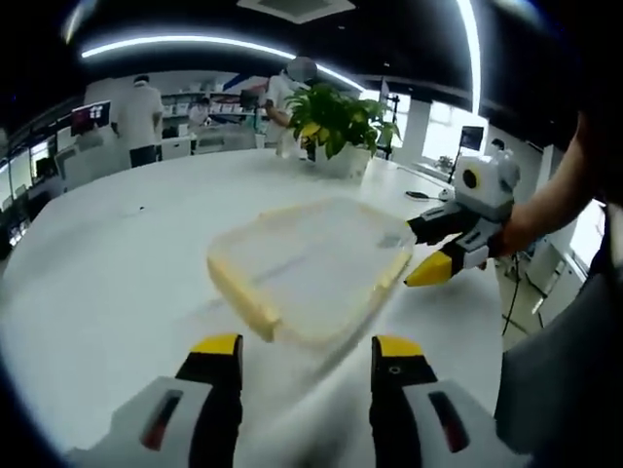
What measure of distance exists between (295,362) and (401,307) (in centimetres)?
12.8

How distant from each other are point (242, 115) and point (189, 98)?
1.647m

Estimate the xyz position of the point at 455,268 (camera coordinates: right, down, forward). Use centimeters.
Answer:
(14.2, 2.6, 16.2)

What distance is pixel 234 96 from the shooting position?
4.397 metres

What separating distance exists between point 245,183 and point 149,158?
2074mm

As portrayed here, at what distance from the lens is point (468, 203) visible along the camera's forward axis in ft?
0.635

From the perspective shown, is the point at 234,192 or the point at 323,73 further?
the point at 323,73

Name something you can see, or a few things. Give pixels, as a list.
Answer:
- clear container (307, 268)
- white table (107, 283)

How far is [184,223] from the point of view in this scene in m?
0.285

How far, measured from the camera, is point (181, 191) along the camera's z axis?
1.323ft

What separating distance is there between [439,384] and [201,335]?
16.5 centimetres

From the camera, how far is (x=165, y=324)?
0.454 ft

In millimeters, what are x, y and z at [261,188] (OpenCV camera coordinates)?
(-111, -123, 461)

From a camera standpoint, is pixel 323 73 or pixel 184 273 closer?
pixel 184 273

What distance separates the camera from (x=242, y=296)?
103 millimetres

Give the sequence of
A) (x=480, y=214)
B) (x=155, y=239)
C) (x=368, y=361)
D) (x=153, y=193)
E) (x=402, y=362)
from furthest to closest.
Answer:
(x=153, y=193), (x=155, y=239), (x=480, y=214), (x=368, y=361), (x=402, y=362)

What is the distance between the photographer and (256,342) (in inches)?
5.78

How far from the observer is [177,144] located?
2156 mm
